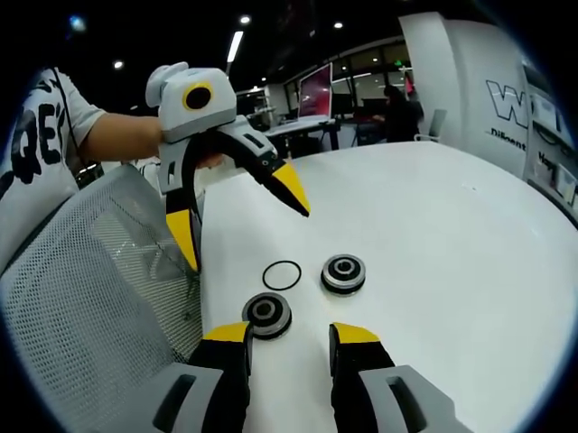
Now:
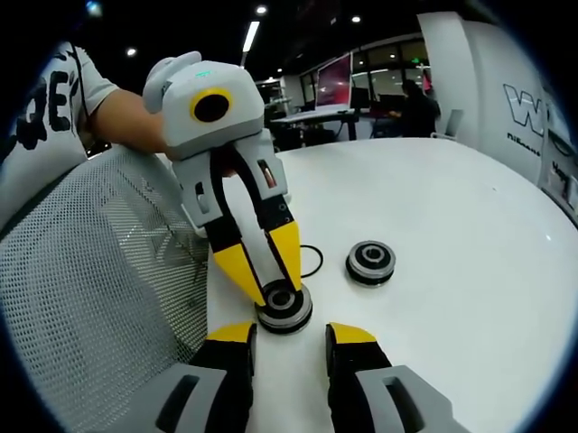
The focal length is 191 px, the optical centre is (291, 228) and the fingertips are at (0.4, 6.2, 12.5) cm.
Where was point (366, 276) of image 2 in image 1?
[338, 287]
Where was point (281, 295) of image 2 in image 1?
[263, 306]
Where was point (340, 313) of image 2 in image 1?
[318, 320]
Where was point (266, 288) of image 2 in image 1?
[251, 300]
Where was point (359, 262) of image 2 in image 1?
[332, 275]
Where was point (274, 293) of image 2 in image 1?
[257, 305]
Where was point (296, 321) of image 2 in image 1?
[277, 328]
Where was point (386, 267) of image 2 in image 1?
[357, 278]
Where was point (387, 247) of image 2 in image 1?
[358, 259]
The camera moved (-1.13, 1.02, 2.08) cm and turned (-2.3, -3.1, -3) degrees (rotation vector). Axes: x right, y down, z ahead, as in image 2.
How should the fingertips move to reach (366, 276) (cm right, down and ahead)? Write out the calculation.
Match in image 1: (338, 287)
Lens distortion: too large to triangulate
Depth by eye ≈ 13.9 cm
Right of the camera ≈ 5.9 cm
Down from the camera ≈ 3.8 cm
Offset = (right, down, depth) − fingertips = (5.9, 3.8, 13.9) − (0.4, 6.2, 12.5) = (5.5, -2.4, 1.4) cm
Would the fingertips close on that exact spot? no
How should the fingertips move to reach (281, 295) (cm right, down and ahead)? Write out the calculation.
Match in image 1: (263, 306)
Lens distortion: too large to triangulate
Depth by eye ≈ 13.3 cm
Right of the camera ≈ -0.7 cm
Down from the camera ≈ 4.9 cm
Offset = (right, down, depth) − fingertips = (-0.7, 4.9, 13.3) − (0.4, 6.2, 12.5) = (-1.1, -1.3, 0.8) cm
Would the fingertips close on that exact spot? maybe
